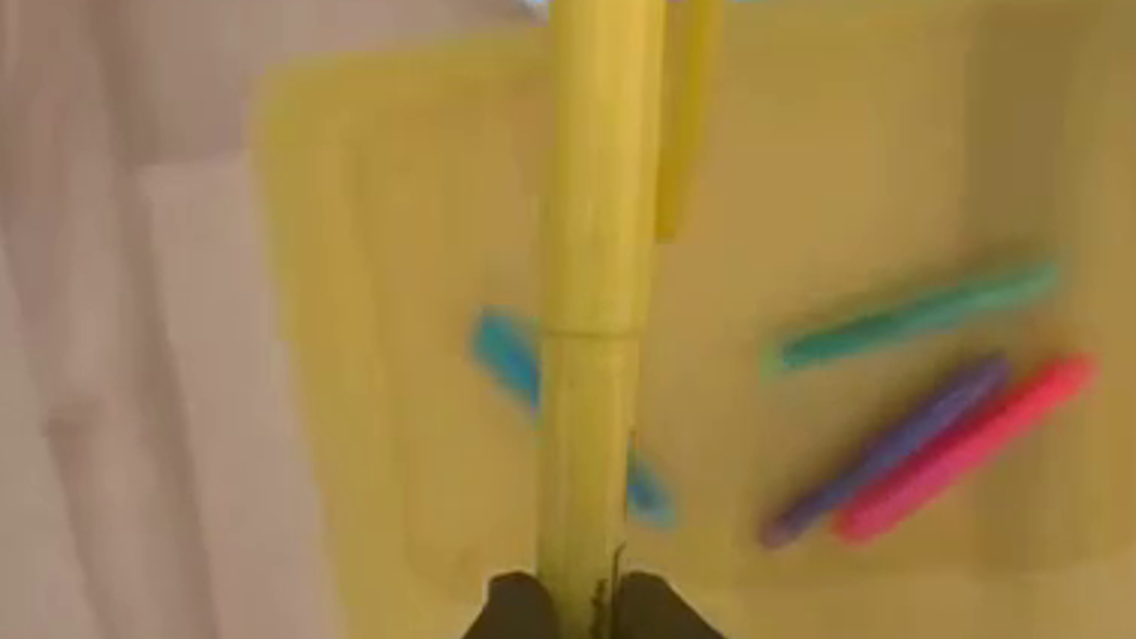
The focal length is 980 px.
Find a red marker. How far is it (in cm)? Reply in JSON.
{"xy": [947, 462], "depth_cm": 30.0}
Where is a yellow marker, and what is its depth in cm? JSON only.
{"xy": [592, 73], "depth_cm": 8.8}
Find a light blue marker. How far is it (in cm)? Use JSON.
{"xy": [498, 342], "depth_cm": 30.5}
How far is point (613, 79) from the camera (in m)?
0.088
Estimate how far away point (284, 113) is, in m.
0.295
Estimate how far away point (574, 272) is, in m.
0.093
